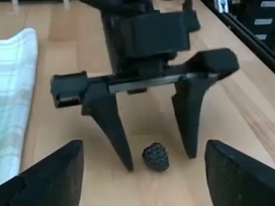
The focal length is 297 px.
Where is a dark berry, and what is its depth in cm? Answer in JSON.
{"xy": [156, 156], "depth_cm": 27.8}
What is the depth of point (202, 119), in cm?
34.2
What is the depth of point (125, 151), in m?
0.277
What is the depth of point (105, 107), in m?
0.272
